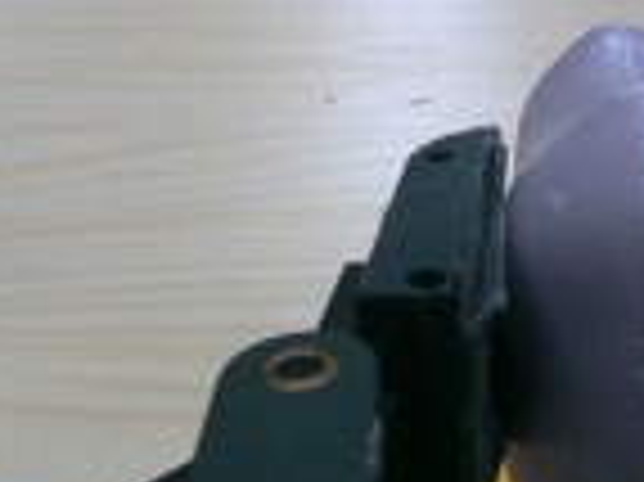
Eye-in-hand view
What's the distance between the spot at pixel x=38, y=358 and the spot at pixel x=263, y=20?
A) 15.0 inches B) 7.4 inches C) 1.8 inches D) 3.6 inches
B)

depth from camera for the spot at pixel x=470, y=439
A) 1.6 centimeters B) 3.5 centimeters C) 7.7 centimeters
C)

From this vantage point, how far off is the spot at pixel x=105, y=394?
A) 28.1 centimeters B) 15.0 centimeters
A)

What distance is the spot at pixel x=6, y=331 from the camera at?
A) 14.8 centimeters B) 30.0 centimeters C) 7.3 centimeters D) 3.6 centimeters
B)

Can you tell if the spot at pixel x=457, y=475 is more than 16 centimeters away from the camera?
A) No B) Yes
A)

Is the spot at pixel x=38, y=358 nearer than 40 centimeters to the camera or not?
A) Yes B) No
A)

